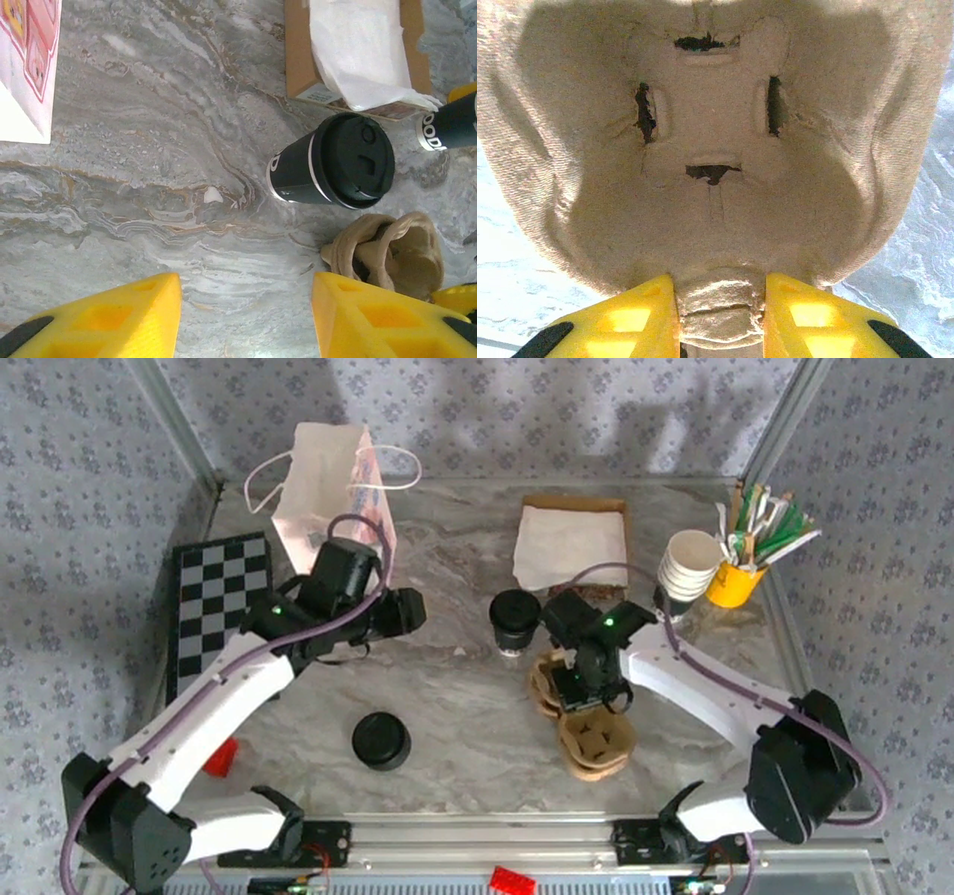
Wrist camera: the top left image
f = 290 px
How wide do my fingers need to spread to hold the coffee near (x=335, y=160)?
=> Just about 4.3 inches.
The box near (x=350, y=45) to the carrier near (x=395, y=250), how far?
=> About 10.8 inches.
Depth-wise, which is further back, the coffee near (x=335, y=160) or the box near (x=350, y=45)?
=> The more distant is the box.
